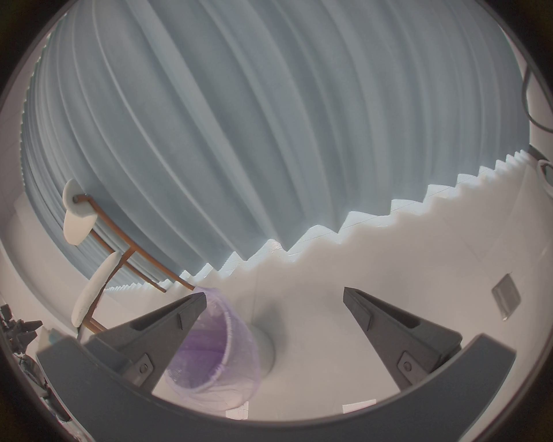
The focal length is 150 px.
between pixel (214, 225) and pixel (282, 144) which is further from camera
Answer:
pixel (214, 225)
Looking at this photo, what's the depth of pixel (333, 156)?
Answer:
approx. 43.0 centimeters
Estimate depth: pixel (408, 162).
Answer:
approx. 39.6 centimeters
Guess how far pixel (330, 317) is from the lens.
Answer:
approx. 37.0 centimeters
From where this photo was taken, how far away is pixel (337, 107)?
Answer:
approx. 34.8 centimeters
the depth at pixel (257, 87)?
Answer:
approx. 33.2 centimeters
